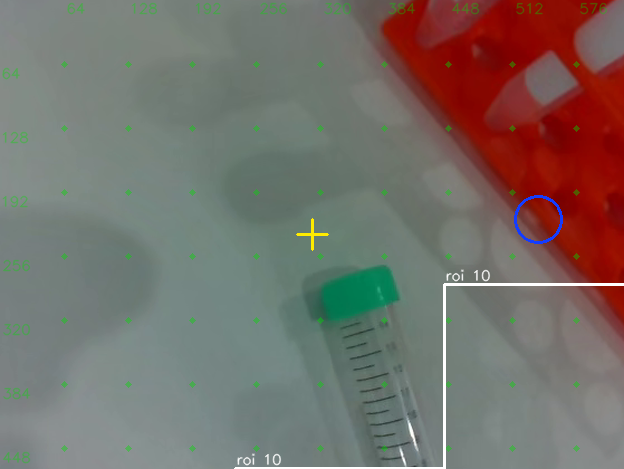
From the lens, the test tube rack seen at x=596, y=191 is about 233mm away.
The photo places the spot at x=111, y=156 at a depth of 180mm.
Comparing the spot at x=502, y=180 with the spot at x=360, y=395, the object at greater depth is the spot at x=502, y=180.
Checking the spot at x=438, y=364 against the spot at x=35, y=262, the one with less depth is the spot at x=35, y=262.
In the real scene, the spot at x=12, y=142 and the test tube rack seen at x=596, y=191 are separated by 182mm, point to point.
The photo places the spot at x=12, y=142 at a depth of 171mm.
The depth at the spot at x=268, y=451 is 175mm.
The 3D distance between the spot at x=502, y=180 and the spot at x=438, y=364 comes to 68mm.
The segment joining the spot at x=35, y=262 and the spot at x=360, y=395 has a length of 91mm.
